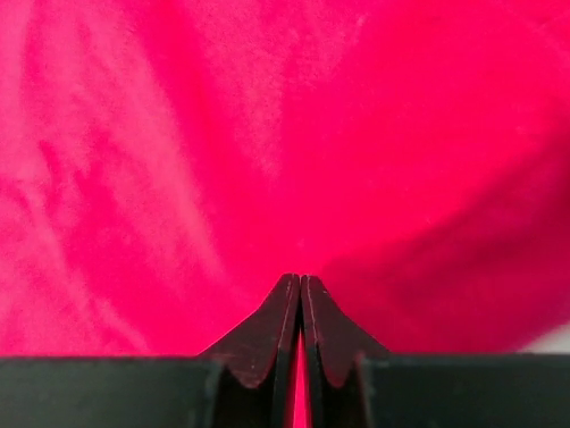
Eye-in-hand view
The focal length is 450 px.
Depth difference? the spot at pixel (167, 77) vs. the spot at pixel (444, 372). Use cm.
14.1 cm
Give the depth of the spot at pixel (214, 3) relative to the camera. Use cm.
16.6 cm
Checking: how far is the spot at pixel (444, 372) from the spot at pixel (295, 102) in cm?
13.2 cm
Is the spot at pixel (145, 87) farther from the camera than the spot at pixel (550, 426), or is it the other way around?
the spot at pixel (145, 87)
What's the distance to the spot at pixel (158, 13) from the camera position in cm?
17.4 cm
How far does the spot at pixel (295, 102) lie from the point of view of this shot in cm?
15.4 cm
